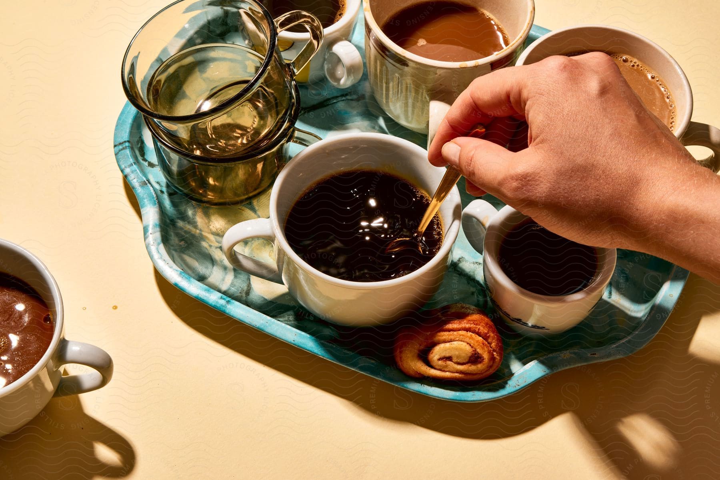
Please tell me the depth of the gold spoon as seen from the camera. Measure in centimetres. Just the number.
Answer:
46.7
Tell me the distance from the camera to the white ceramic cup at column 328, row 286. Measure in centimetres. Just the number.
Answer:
43.8
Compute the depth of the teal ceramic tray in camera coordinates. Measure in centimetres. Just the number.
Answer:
48.0
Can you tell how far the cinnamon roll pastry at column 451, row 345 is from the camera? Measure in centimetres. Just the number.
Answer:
45.9
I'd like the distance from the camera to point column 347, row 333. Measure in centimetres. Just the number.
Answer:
48.3
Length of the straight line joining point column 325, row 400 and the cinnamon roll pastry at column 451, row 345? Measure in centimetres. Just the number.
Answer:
7.9
